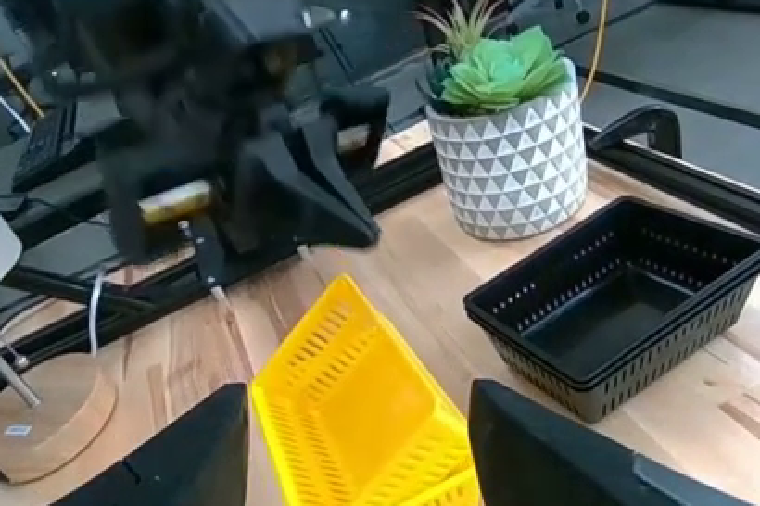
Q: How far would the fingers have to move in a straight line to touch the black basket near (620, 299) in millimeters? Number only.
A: 411
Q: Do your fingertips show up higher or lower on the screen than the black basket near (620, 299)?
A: lower
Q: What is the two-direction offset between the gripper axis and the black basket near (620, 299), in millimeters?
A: 226 to the right; 99 down
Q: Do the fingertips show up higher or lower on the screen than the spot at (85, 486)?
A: higher
